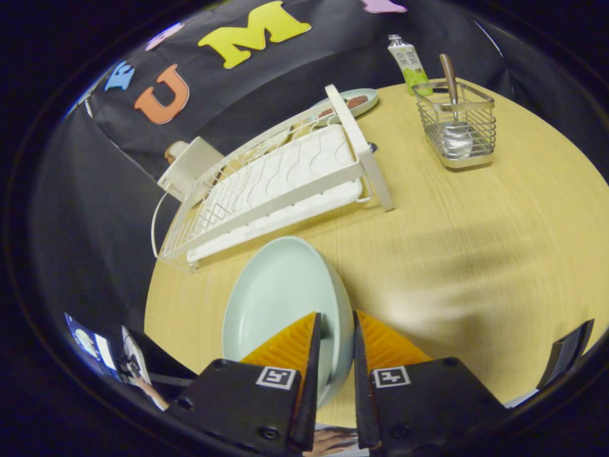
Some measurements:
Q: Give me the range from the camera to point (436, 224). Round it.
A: ~0.17 meters
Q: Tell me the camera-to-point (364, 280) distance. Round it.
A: ~0.18 meters
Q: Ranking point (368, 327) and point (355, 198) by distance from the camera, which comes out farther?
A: point (355, 198)
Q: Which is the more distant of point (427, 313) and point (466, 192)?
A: point (466, 192)
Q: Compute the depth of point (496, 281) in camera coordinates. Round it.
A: ~0.11 meters
